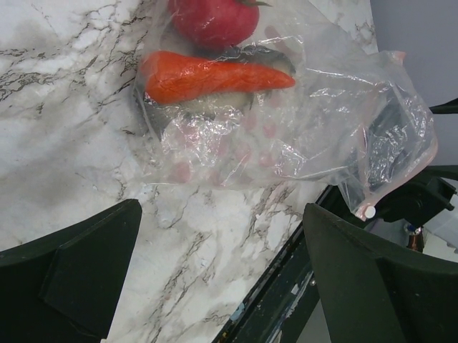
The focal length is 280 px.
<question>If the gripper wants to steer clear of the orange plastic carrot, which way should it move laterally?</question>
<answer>right</answer>
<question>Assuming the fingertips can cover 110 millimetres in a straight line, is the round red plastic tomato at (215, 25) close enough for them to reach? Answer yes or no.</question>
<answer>no</answer>
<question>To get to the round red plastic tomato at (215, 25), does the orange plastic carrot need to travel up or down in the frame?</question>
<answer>up</answer>
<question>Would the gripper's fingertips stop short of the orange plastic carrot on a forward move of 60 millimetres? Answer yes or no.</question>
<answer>yes</answer>
